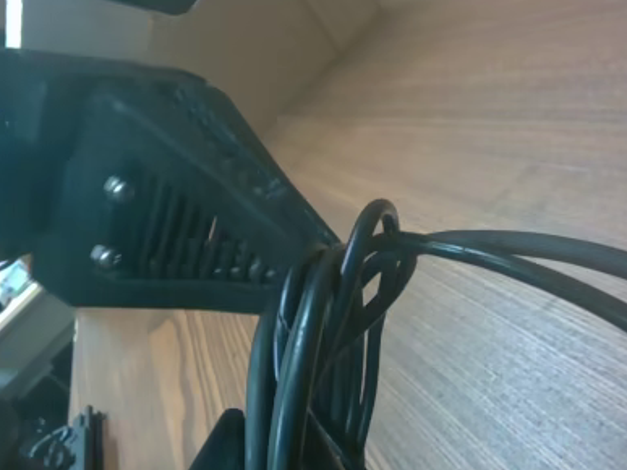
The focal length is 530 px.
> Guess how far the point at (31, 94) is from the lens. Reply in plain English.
The camera is 12 cm from the point at (31, 94).
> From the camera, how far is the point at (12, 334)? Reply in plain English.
It's roughly 192 cm from the lens.
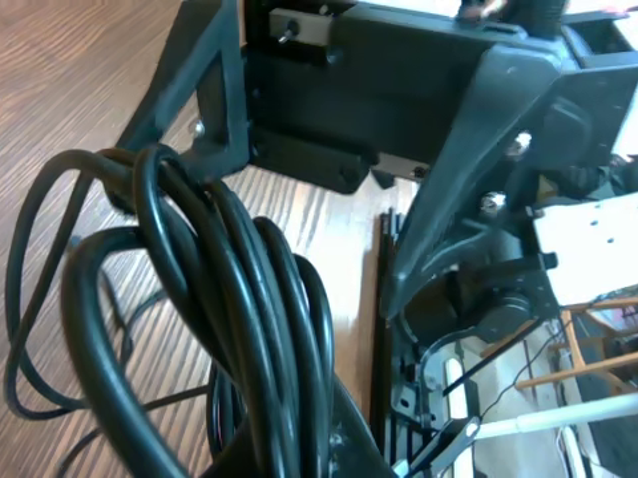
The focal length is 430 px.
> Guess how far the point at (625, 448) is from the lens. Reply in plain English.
The camera is 222 cm from the point at (625, 448).
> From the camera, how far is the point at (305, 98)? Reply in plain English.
It's roughly 16 cm from the lens.
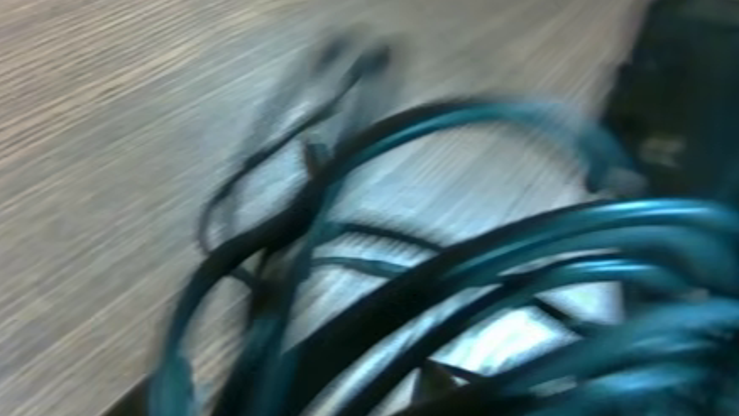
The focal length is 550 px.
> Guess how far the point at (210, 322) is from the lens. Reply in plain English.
The camera is 27 cm from the point at (210, 322).
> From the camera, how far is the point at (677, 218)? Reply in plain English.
It's roughly 10 cm from the lens.
